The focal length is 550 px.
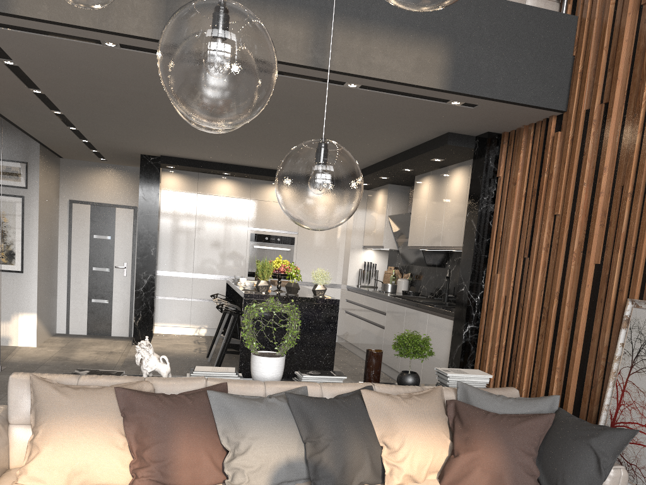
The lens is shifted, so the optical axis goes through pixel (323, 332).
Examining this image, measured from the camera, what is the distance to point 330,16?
3272 millimetres

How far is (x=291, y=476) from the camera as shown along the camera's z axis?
108 inches

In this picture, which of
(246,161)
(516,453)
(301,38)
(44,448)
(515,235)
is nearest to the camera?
(44,448)

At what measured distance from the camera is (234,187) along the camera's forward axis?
7.86m

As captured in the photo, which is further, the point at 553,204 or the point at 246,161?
the point at 246,161

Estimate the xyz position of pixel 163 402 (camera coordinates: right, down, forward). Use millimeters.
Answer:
(-776, 341, 2692)

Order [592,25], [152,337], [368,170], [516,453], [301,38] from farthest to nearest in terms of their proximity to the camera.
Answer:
[152,337]
[368,170]
[592,25]
[301,38]
[516,453]

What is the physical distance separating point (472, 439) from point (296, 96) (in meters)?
2.65

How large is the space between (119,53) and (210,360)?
3.60 m

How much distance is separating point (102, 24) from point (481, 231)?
121 inches

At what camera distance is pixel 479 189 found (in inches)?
178

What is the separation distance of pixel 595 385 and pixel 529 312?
0.86 m

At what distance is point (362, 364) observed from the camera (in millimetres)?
6936

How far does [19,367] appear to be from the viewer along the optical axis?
6.23 m

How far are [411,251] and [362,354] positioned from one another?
1503mm

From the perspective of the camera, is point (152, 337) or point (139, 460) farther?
point (152, 337)

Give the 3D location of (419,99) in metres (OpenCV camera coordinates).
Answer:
(0.65, -1.58, 3.75)

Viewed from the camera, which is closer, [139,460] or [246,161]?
[139,460]

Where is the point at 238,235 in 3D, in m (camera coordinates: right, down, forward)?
(-1.22, -1.40, 7.97)

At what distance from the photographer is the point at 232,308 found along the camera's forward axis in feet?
19.4

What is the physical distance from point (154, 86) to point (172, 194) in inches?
149

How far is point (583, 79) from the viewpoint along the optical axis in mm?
3555

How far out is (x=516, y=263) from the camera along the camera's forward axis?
4.23 meters
